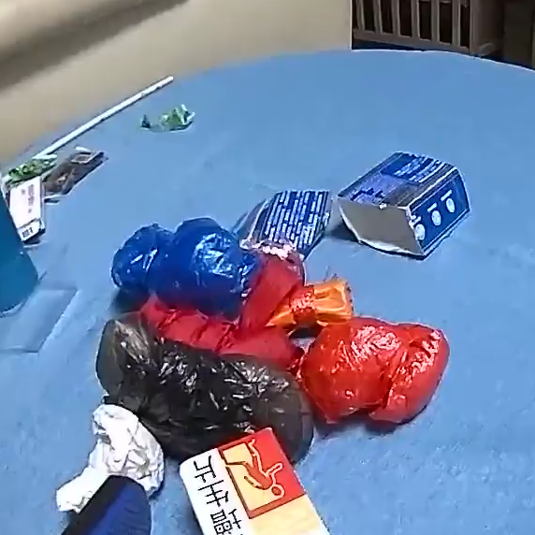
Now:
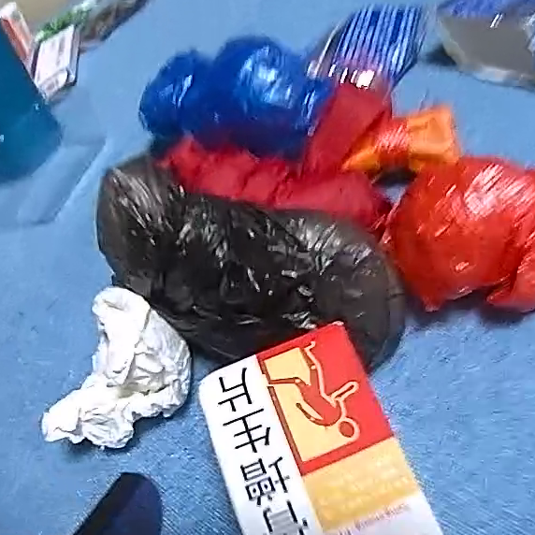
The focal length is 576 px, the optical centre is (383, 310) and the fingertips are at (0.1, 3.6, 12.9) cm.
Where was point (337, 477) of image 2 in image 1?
[272, 519]
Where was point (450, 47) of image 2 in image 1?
[349, 224]
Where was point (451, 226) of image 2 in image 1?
[342, 366]
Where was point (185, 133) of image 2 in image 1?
[151, 293]
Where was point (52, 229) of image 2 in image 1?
[39, 358]
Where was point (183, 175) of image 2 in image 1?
[154, 326]
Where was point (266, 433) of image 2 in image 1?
[225, 494]
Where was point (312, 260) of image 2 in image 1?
[252, 388]
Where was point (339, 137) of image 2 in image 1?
[265, 301]
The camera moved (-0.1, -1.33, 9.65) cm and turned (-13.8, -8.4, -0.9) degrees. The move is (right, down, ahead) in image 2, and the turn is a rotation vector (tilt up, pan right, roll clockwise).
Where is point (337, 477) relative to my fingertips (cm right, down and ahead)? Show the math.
Same point in image 1: (272, 519)
Lens distortion: too large to triangulate
Estimated depth ≈ 13.9 cm
Right of the camera ≈ -1.1 cm
Down from the camera ≈ 4.2 cm
From the fingertips = (right, down, depth) - fingertips = (-1.1, 4.2, 13.9) - (0.1, 3.6, 12.9) = (-1.2, 0.6, 1.0) cm
Would the fingertips close on that exact spot? maybe
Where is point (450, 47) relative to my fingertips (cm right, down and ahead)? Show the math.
Same point in image 1: (349, 224)
Lens distortion: too large to triangulate
Estimated depth ≈ 30.2 cm
Right of the camera ≈ 3.8 cm
Down from the camera ≈ -15.0 cm
From the fingertips = (right, down, depth) - fingertips = (3.8, -15.0, 30.2) - (0.1, 3.6, 12.9) = (3.7, -18.6, 17.3) cm
Would the fingertips close on that exact spot? no
